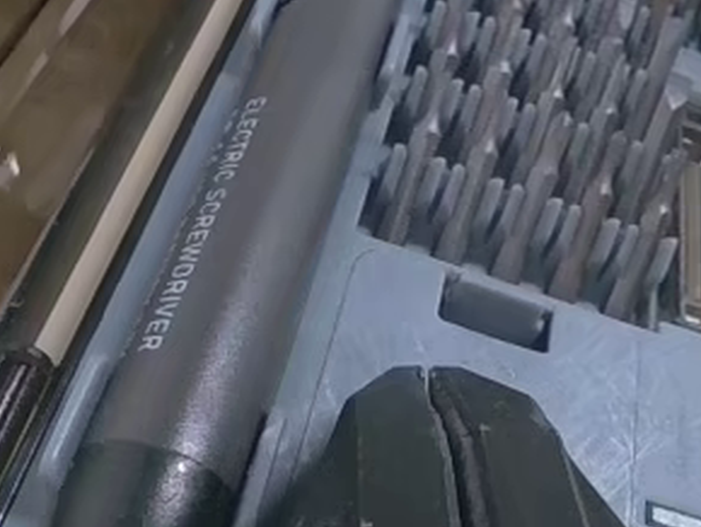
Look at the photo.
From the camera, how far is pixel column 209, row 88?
12.8 centimeters
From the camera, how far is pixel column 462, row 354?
10.9 centimeters
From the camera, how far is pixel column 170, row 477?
8.5 centimeters
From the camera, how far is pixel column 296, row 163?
11.2 centimeters
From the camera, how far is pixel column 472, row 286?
11.5 centimeters
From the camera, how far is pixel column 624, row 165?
13.3 centimeters
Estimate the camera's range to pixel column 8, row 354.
9.8 centimeters
